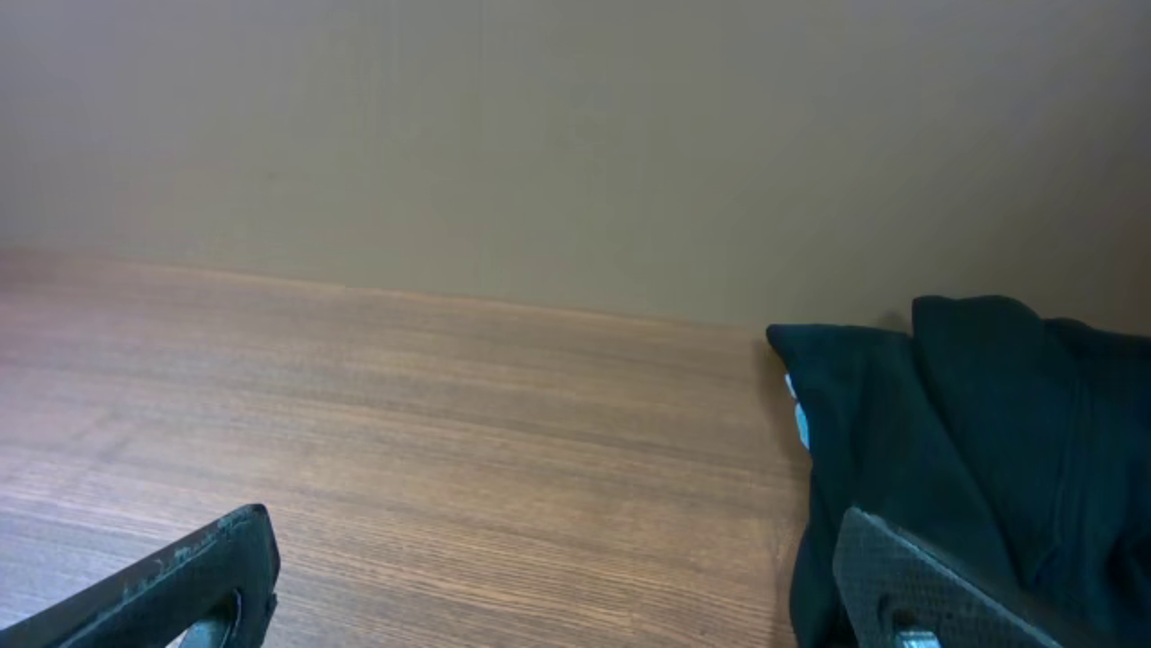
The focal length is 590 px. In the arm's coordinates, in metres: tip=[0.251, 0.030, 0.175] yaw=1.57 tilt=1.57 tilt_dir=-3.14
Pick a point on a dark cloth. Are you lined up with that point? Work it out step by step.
Dark cloth: at (981, 416)
Spot straight below the gripper: below the image
Gap right in the image ≈ 0.237 m
Gap up in the image ≈ 0.207 m
Image right, in the arm's axes = (cos(yaw), sin(yaw)) = (cos(1.57), sin(1.57)) = (0.001, 1.000)
Image up, in the arm's axes = (-sin(yaw), cos(yaw)) = (-1.000, 0.001)
Move = gap right × image right + gap up × image up = 0.237 × (0.001, 1.000) + 0.207 × (-1.000, 0.001) = (-0.207, 0.237) m
New position = tip + move = (0.251, 0.030) + (-0.207, 0.237) = (0.044, 0.267) m
Distance to move = √((-0.207)² + 0.237²) = 0.315 m
Lined up (within 0.02 m)? 0.315 ≥ 0.02, so no
